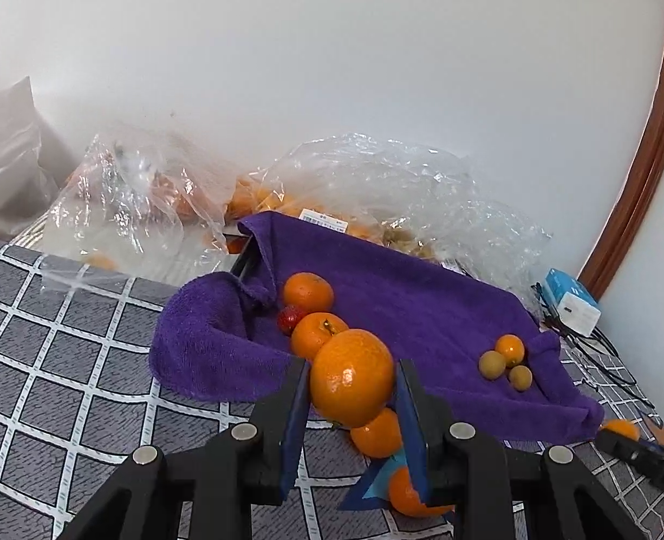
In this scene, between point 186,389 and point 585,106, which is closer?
point 186,389

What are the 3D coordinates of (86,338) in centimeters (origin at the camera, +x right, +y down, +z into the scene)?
(-16.0, 4.2, 17.0)

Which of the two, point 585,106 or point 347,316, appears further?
point 585,106

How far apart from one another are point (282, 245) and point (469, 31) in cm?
42.6

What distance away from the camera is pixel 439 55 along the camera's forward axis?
1.306 feet

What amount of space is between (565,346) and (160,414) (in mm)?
514

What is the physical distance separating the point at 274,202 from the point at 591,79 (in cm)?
62.4

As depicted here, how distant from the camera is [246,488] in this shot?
61mm

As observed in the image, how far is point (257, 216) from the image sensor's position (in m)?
0.323

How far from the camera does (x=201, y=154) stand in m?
0.428

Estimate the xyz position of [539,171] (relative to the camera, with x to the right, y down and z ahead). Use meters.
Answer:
(0.369, -0.181, 0.497)

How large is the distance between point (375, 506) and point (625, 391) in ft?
1.552

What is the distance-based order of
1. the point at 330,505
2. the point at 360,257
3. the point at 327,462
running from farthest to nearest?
the point at 360,257
the point at 327,462
the point at 330,505

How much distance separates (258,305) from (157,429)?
11.6 centimetres

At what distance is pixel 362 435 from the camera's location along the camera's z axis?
6.66 inches

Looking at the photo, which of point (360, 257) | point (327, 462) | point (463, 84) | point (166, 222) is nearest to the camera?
point (327, 462)

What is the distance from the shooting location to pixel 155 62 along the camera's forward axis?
35.6 cm

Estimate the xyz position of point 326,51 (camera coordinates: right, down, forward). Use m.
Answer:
(-0.012, -0.299, 0.385)

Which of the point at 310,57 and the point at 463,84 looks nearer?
the point at 310,57

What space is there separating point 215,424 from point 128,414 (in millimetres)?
51

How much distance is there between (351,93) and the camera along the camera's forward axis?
0.418 meters

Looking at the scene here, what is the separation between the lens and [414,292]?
1.211 feet

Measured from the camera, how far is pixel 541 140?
469 mm
